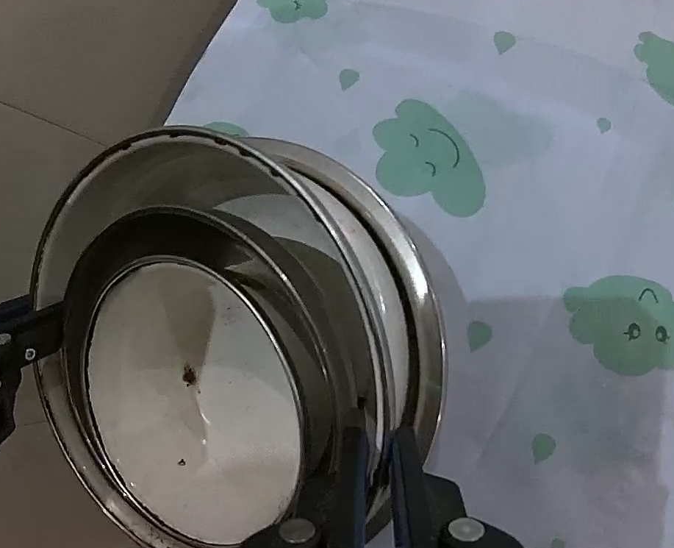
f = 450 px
Question: Judging from the image, how far is the worktop at pixel (623,61) from the surface at (468,49)? I need it in cm.
Answer: 8.2 cm

Question: What's the distance from my viewpoint to the surface at (654,473)? I need it in cm.
Answer: 15.2 cm

Question: Can you tell me which is farther away, the worktop at pixel (623,61) or the surface at (289,278)?
Answer: the worktop at pixel (623,61)

Question: Estimate how far from the lens the surface at (59,276) is. I need it in cm.
Answer: 16.3 cm

Question: Which is more close to camera, the surface at (234,474) or the surface at (365,24)?
Answer: the surface at (234,474)

Question: Estimate how far the surface at (59,276) lies from the surface at (654,473) in the physical scene. I need it in cm.
Answer: 27.4 cm

Question: Guess how far the surface at (562,79) is from the lens. I need it in cm.
Answer: 18.8 cm

